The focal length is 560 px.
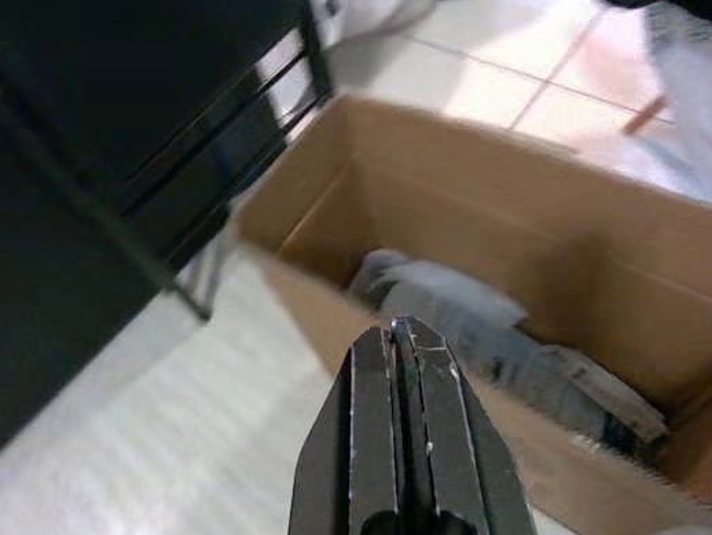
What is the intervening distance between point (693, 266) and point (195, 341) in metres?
0.712

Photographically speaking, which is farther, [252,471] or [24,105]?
[252,471]

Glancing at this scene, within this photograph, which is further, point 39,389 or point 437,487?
point 39,389

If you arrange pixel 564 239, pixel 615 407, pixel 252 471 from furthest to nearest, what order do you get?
pixel 252 471
pixel 615 407
pixel 564 239

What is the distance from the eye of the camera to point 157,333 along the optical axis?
92.9 cm

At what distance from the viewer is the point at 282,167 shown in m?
0.525

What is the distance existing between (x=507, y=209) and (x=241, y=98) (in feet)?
1.524

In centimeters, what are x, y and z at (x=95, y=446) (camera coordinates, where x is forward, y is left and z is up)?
(84.7, 39.9, -27.4)

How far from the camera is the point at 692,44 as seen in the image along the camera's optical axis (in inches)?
23.88

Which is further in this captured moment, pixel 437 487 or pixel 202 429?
pixel 202 429

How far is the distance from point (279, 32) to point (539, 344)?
525mm

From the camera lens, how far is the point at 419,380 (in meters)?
0.082

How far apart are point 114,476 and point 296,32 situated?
27.47 inches

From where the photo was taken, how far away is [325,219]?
62.1 cm

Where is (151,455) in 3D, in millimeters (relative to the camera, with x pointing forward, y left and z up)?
(822, 303, -280)

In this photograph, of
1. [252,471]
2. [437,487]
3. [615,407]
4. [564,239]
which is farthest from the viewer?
[252,471]

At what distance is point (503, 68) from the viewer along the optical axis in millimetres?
1065

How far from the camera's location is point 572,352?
2.209ft

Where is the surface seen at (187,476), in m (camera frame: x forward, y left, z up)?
(0.796, 0.242, -0.301)

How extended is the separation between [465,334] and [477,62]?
2.069 ft

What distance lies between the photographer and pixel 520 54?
1.076 meters

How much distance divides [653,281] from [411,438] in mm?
486

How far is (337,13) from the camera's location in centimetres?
101.9
